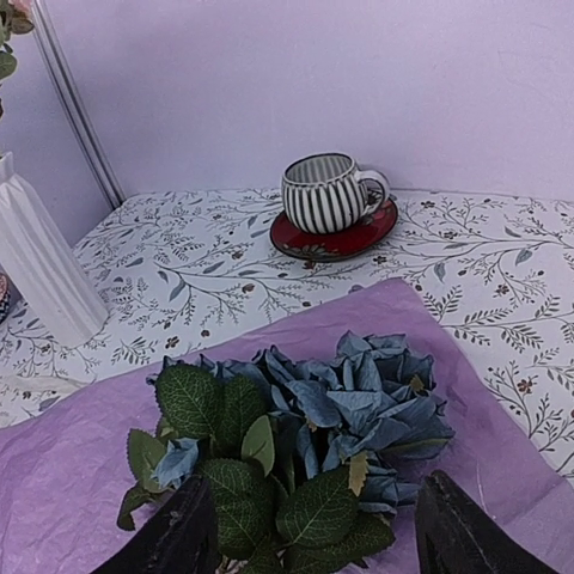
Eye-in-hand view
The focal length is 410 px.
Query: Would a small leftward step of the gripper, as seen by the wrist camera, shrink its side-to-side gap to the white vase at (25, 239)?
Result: yes
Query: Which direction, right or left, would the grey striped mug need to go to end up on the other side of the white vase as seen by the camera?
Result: left
